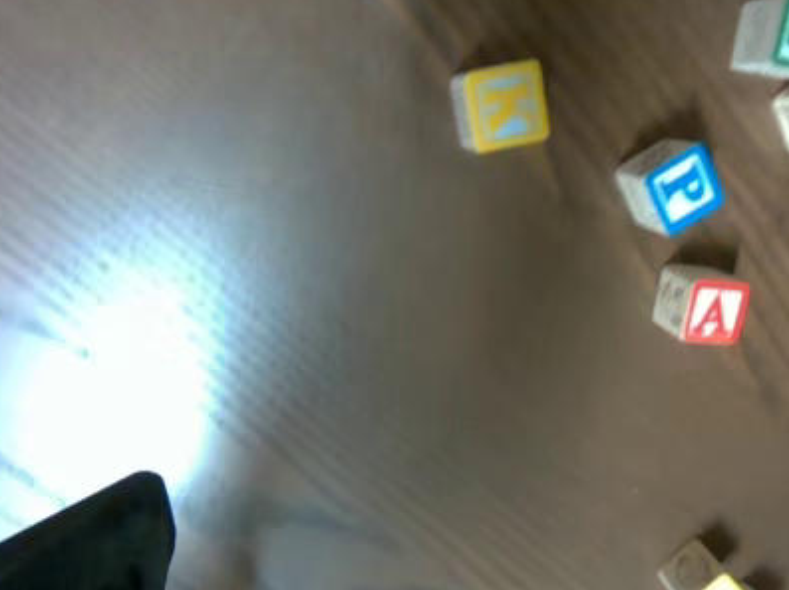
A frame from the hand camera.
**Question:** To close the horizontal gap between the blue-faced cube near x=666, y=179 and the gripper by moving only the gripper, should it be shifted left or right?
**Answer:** Right

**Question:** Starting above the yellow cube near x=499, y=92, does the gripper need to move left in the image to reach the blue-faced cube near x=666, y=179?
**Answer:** No

